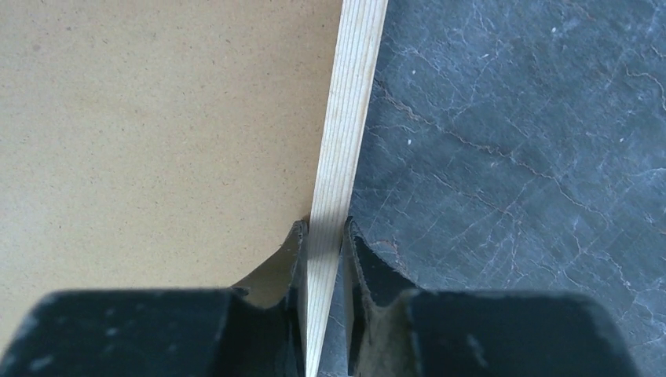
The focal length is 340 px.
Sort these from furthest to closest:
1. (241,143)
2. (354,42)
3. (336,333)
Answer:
(336,333) → (241,143) → (354,42)

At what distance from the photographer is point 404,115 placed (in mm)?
146

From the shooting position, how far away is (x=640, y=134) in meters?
0.15

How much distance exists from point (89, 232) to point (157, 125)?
0.07m

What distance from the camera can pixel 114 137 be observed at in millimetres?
149

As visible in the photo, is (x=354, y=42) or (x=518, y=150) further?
(x=518, y=150)

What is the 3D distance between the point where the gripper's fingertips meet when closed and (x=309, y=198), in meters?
0.02

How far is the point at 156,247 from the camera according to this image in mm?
164

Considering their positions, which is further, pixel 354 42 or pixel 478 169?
pixel 478 169

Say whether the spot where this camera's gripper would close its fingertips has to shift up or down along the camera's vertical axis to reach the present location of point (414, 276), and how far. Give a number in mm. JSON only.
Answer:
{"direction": "down", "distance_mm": 28}

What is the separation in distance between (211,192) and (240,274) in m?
0.04

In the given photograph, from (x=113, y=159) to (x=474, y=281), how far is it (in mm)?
183

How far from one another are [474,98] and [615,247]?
0.10 meters

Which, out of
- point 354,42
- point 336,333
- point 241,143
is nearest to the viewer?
point 354,42

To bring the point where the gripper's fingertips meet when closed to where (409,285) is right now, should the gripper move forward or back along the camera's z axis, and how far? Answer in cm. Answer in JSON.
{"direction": "back", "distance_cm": 7.1}

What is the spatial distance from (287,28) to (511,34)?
0.295 ft

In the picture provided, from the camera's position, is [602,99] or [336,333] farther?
[336,333]

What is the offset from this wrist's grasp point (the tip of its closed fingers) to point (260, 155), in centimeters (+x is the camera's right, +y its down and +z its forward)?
(-3.0, -3.2, 0.1)

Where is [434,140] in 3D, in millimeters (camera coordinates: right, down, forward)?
(46, -22, 150)

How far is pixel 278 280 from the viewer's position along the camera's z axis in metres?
0.08

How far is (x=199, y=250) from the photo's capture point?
0.16 meters

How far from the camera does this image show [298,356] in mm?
80

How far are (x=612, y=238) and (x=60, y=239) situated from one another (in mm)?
267

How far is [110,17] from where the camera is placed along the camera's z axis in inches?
5.27

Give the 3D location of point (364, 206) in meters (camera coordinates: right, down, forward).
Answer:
(0.015, 0.008, 0.161)

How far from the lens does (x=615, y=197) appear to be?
15.6 centimetres

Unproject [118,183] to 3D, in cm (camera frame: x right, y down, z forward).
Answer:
(-9.8, -0.3, 15.5)
